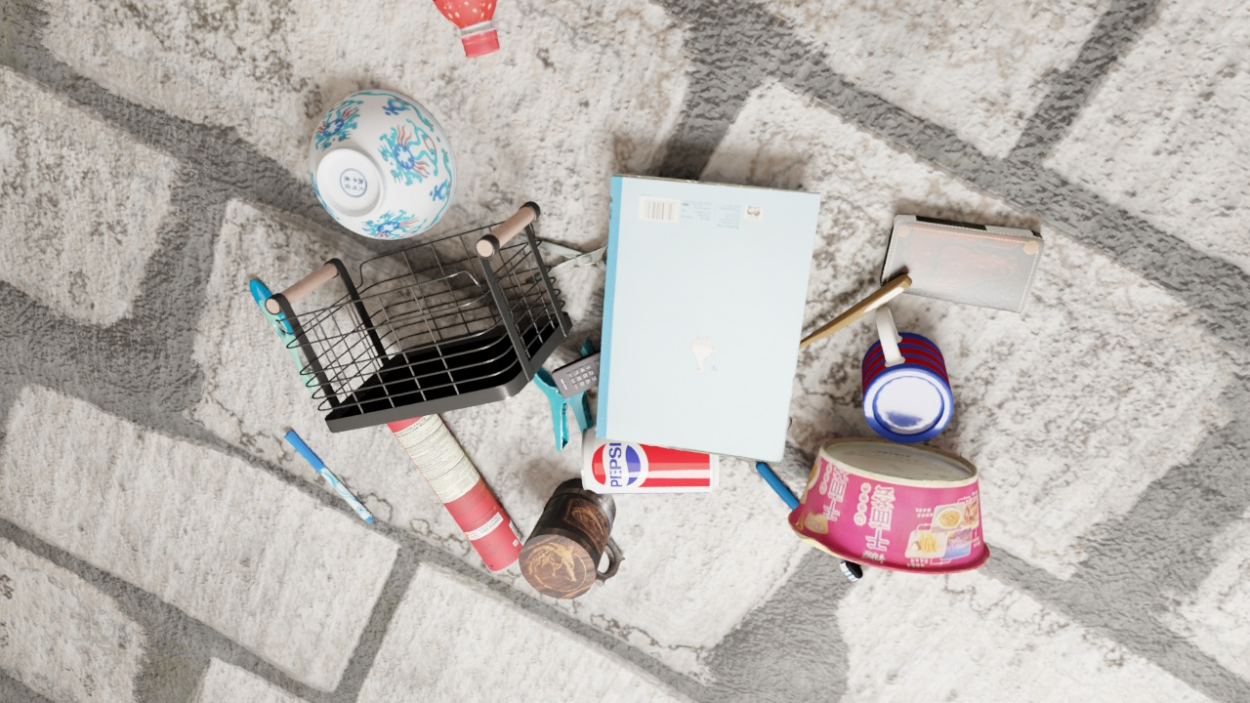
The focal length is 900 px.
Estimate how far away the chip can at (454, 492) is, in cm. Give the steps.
Edge pixels: (411, 418), (513, 562)
Physical size parallel to the image plane ≈ 19.3 cm
Size in the image = √((513 − 411)² + (562 − 418)²) = 176 px
Distance from the camera = focal length × physical size / size in the image = 900 × 19.3 / 176 = 98.7 cm
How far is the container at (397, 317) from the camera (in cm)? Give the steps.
Edge pixels: (298, 363), (558, 290)
Physical size parallel to the image plane ≈ 24.9 cm
Size in the image = √((558 − 298)² + (363 − 290)²) = 270 px
Distance from the camera = focal length × physical size / size in the image = 900 × 24.9 / 270 = 83.0 cm
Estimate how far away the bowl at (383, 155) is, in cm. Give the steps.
Edge pixels: (382, 89), (382, 239)
Physical size parallel to the image plane ≈ 14.0 cm
Size in the image = 239 − 89 = 150 px
Distance from the camera = focal length × physical size / size in the image = 900 × 14.0 / 150 = 84.0 cm
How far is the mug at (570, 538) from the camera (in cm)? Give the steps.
Edge pixels: (608, 495), (552, 597)
Physical size parallel to the image plane ≈ 12.3 cm
Size in the image = √((608 − 552)² + (597 − 495)²) = 116 px
Distance from the camera = focal length × physical size / size in the image = 900 × 12.3 / 116 = 95.4 cm
